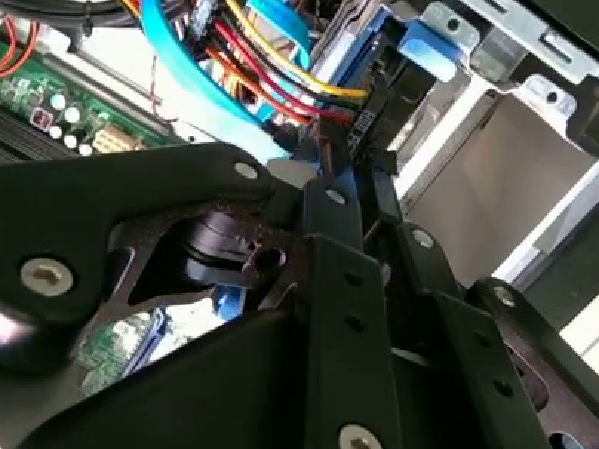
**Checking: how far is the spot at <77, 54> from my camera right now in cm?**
32.3

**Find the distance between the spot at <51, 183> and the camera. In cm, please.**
8.4

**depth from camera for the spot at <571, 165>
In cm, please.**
18.1

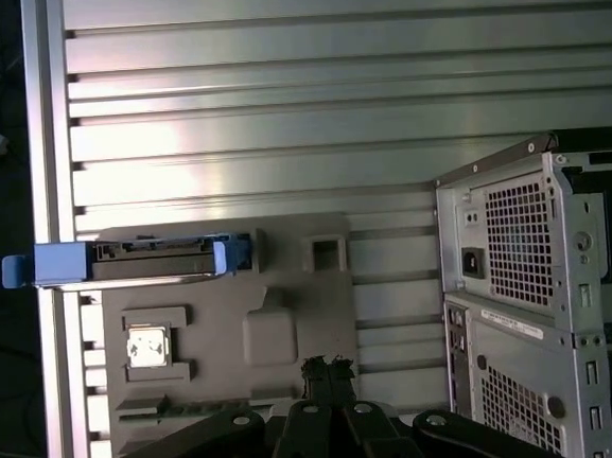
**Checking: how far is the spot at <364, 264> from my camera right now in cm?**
37.5

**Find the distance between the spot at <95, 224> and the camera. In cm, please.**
36.4

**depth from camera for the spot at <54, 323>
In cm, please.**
36.0

